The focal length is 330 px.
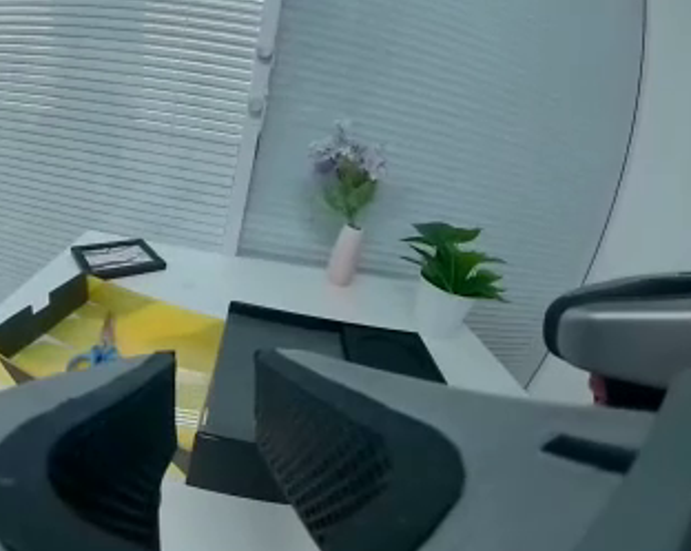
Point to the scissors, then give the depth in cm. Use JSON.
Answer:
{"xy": [98, 341], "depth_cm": 35.5}

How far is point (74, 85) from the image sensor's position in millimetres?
456

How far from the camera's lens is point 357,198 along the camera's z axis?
64.8cm

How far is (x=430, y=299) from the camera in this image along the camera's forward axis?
0.63m

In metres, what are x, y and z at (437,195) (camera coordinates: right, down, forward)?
(0.218, -0.177, 0.801)

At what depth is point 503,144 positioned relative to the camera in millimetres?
792

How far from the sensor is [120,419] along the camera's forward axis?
62 millimetres

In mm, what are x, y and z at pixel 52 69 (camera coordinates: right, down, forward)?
(-590, -420, 422)

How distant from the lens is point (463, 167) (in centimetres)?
78.7

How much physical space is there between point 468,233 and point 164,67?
64.4cm

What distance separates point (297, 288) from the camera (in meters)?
0.68

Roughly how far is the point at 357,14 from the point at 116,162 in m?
0.61

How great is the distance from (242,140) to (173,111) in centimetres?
15.8

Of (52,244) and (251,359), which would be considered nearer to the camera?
(251,359)

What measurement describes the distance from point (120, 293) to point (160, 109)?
15.69 inches

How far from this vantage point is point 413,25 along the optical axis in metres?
0.61

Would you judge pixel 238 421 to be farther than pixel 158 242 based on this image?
No

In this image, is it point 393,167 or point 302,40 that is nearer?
point 302,40
